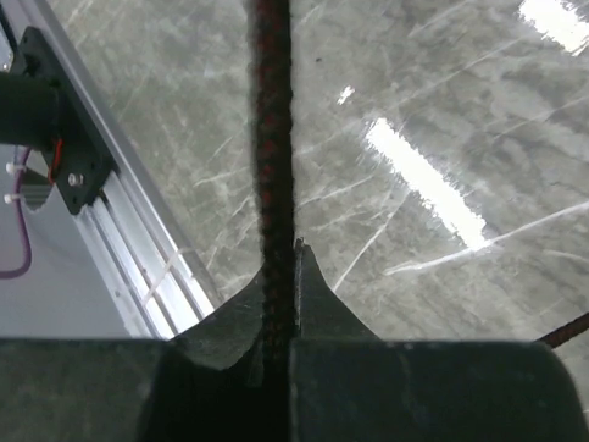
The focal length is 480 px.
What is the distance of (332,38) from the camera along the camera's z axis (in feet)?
0.850

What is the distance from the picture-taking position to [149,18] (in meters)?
0.361

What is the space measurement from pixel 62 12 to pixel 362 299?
398mm

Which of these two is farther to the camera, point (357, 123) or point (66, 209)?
point (66, 209)

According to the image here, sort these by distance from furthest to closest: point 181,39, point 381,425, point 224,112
1. point 181,39
2. point 224,112
3. point 381,425

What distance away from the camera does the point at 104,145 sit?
0.398 meters

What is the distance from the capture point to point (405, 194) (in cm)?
23.6

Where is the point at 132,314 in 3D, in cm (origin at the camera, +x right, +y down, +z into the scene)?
(-12.6, 7.2, 38.1)

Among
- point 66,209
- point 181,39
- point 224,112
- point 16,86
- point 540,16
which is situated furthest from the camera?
point 66,209

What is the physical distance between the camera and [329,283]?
0.874ft

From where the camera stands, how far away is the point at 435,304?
229mm

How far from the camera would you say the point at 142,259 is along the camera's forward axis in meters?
0.374

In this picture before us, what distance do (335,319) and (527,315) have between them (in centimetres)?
14.9

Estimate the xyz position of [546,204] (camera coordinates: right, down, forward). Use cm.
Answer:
(10.6, -0.7, 19.6)

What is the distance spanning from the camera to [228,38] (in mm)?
309

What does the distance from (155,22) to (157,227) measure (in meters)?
0.155

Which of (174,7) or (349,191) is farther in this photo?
(174,7)

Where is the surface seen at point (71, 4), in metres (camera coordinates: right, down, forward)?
(-0.206, -0.200, 0.436)

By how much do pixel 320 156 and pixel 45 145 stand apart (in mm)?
289

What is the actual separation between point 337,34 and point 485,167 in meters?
0.110

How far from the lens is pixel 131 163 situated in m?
0.382

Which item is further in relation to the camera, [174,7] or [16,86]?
[16,86]

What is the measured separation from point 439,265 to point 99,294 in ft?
0.979
